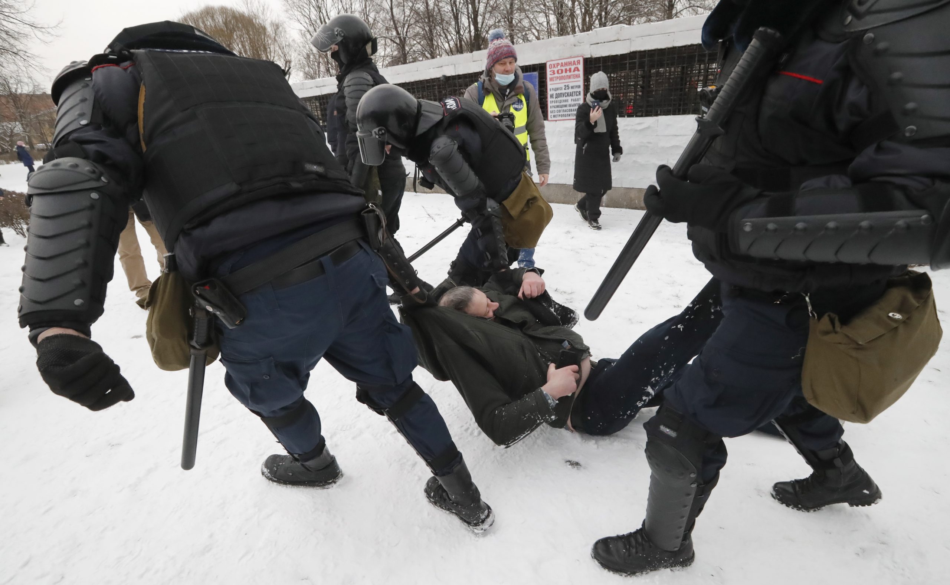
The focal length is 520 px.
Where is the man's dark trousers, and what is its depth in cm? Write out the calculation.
Position in the image: (329, 335)
Endpoints: (216, 270), (450, 436)
Span in pixels = sqrt((450 - 216)**2 + (436 - 270)**2) = 287 px
Actual span ~ 80.4 cm
Distance = focal length * actual span / span in pixels = 520 * 80.4 / 287 = 145.7 cm
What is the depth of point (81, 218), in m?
1.16
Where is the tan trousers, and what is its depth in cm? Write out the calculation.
Position in the image: (135, 255)
Endpoints: (130, 209), (140, 298)
Span in pixels = sqrt((140 - 130)**2 + (298 - 209)**2) = 90 px
Actual span ~ 61.8 cm
Distance = focal length * actual span / span in pixels = 520 * 61.8 / 90 = 357.1 cm
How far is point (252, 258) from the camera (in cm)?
128.5
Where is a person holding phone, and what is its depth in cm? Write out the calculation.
Position in the image: (595, 147)
Endpoints: (589, 225), (600, 71)
Span in pixels = sqrt((600 - 589)**2 + (225 - 71)**2) = 154 px
Actual span ~ 144.1 cm
Distance = focal length * actual span / span in pixels = 520 * 144.1 / 154 = 486.6 cm
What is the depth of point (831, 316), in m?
1.16
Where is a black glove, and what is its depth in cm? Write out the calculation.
Position in the image: (697, 197)
Endpoints: (643, 197), (761, 191)
Span in pixels = sqrt((761 - 643)**2 + (197 - 191)**2) = 118 px
Actual span ~ 25.6 cm
Distance = focal length * actual span / span in pixels = 520 * 25.6 / 118 = 112.8 cm
